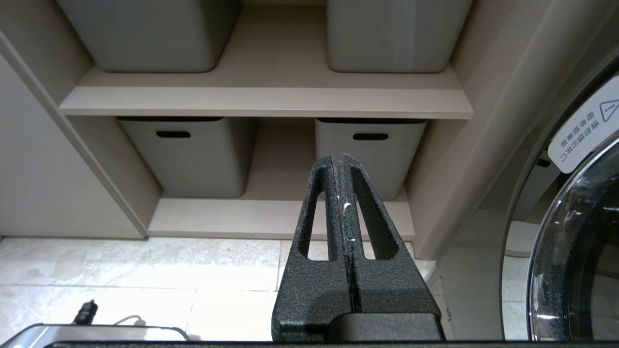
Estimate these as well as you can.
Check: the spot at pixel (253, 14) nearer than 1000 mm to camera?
Yes
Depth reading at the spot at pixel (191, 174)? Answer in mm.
771 mm
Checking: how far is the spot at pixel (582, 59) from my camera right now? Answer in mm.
301 mm
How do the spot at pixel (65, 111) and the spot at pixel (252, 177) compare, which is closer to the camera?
The spot at pixel (65, 111)
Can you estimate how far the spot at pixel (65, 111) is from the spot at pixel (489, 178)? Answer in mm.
705 mm
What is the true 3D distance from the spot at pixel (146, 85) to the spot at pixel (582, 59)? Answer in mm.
610 mm
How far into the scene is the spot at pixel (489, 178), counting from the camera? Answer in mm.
496 mm
